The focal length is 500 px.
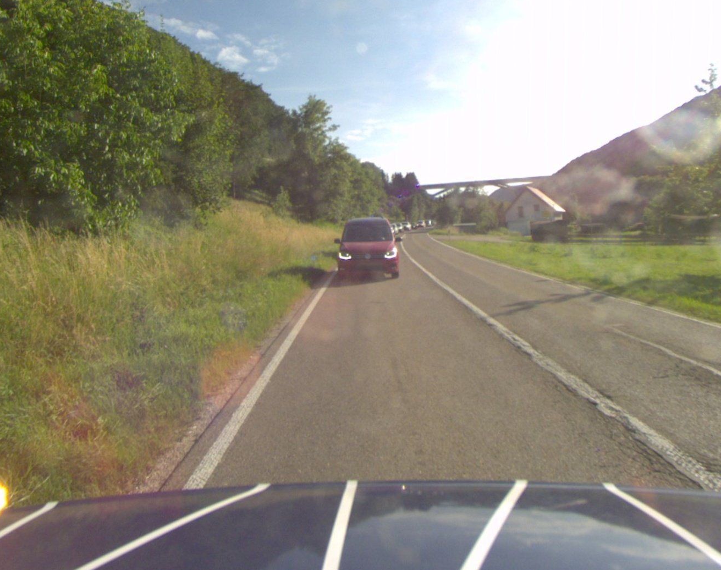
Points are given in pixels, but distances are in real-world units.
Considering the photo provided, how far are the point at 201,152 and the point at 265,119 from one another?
5300cm

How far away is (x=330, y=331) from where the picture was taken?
8092mm

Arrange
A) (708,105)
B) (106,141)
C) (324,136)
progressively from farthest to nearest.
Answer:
(324,136) → (708,105) → (106,141)

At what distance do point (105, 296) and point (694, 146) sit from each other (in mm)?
19595

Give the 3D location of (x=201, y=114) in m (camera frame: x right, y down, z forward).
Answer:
(-6.47, -6.88, 19.51)

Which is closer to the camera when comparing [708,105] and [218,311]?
[218,311]

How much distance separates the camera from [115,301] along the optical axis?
7309 mm

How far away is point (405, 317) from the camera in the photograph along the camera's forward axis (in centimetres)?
903

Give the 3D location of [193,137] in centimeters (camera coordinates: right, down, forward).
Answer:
(-645, -571, 1869)

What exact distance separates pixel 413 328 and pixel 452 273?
8478 millimetres

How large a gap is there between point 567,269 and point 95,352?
16.5 m

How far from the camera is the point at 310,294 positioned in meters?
12.5

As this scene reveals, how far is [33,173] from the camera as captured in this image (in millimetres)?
9778

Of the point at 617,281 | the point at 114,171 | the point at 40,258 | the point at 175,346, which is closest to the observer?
the point at 175,346

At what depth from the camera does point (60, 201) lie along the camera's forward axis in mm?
10292

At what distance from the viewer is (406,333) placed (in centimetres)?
779

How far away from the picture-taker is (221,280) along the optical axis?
12122 millimetres

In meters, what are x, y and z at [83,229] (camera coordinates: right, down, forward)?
(-5.95, -1.21, 10.56)

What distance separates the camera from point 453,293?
464 inches

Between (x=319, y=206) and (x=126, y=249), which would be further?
(x=319, y=206)

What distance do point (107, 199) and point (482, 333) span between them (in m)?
9.17

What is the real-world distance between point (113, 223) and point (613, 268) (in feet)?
54.1
